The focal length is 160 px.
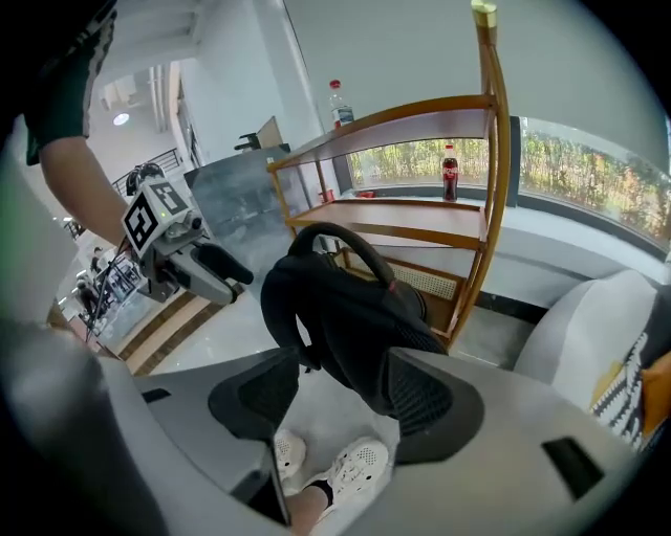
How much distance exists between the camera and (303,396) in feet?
1.64

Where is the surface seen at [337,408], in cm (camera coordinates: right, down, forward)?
(-0.4, 49.6, 44.4)

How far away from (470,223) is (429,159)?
0.64 meters

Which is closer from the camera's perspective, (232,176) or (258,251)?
(232,176)

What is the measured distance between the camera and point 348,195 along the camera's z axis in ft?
3.13

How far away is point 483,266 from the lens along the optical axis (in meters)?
0.24

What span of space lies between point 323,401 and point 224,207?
2.835 ft

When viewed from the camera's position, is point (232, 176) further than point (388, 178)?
No

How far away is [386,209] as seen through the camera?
1.627 ft

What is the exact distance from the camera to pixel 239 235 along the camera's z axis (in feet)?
2.11

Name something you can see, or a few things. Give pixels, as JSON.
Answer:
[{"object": "black backpack", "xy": [346, 314]}, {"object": "pale seat", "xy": [583, 314]}]

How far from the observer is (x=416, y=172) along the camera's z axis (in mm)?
766

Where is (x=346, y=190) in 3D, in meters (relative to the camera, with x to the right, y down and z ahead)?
(0.056, -0.531, 1.020)

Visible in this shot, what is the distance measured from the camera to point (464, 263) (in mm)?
622

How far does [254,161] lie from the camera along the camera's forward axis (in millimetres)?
598

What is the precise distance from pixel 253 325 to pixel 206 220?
685 mm

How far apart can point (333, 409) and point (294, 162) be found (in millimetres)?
907

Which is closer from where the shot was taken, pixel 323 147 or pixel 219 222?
pixel 323 147
